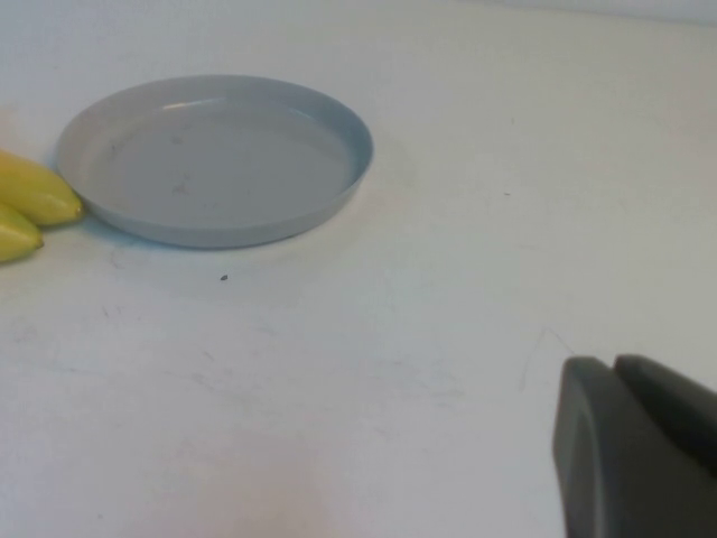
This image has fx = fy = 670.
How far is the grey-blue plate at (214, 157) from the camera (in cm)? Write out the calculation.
Physical size ≈ 19.7 cm
Edges: (54, 162), (371, 162)
Apparent size = 371 − 54 = 317 px
Depth = focal length × physical size ÷ apparent size = 670 × 19.7 ÷ 317 = 41.6 cm
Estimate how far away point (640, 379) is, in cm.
10.5
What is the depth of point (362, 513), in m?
0.270
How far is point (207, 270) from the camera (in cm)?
37.3
